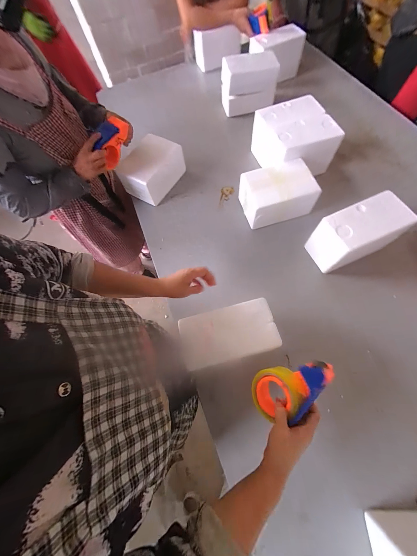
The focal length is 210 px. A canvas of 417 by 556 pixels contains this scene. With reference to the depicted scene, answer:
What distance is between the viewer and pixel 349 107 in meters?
1.003

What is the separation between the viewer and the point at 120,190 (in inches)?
37.76

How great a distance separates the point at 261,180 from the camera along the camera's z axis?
666 millimetres

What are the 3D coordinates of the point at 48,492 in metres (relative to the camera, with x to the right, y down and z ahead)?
(-0.126, 0.169, 0.162)

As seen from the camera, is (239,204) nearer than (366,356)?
No

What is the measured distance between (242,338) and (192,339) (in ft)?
0.390

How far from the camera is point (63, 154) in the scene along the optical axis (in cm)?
64.8

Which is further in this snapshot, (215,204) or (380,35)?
(380,35)

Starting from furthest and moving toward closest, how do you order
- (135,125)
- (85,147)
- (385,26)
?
(385,26), (135,125), (85,147)

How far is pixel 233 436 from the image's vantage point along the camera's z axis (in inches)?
21.52

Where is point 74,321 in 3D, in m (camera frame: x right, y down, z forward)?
(-0.161, 0.053, 0.247)

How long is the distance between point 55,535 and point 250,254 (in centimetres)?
70.2

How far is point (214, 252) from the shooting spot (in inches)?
29.89

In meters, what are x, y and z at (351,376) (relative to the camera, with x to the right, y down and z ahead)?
(0.384, 0.265, 0.552)

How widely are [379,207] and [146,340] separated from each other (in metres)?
0.683

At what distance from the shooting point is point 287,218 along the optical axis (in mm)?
740

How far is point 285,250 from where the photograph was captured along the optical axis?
0.709 m

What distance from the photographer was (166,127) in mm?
1235

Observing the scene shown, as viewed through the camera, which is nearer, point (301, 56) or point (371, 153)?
point (371, 153)

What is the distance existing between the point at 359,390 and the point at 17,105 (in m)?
1.183

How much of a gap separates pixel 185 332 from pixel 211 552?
327 mm

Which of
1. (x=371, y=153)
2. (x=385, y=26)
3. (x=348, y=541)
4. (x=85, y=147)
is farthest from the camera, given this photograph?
(x=385, y=26)

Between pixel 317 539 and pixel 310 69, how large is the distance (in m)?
1.819
